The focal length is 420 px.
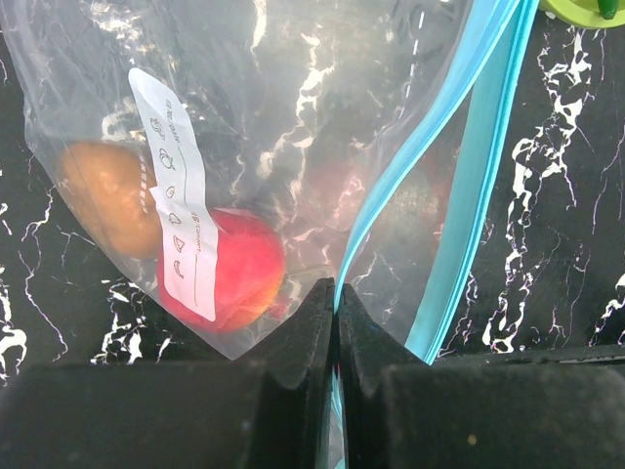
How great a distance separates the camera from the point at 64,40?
0.918 ft

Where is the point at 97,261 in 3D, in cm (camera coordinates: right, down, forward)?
(-16.3, 2.0, 33.0)

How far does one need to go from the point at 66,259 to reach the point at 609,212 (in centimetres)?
47.4

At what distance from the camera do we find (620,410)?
1.16 inches

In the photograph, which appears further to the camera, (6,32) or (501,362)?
(501,362)

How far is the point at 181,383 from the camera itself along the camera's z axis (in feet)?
0.108

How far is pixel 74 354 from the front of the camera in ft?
1.159

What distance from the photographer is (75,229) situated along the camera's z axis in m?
0.320

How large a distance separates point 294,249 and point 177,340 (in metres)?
0.126

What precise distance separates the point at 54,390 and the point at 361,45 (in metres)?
0.314

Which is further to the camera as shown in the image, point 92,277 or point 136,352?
point 136,352

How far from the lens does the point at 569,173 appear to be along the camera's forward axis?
1.191ft

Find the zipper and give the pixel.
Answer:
(481, 147)

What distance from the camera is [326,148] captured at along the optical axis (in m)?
0.326

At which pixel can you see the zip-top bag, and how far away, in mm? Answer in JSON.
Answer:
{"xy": [276, 98], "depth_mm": 309}

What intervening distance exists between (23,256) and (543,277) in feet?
1.458

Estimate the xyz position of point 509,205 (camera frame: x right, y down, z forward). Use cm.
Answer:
(17.6, -2.6, 36.5)

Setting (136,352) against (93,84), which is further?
(136,352)

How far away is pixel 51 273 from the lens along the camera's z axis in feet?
1.078
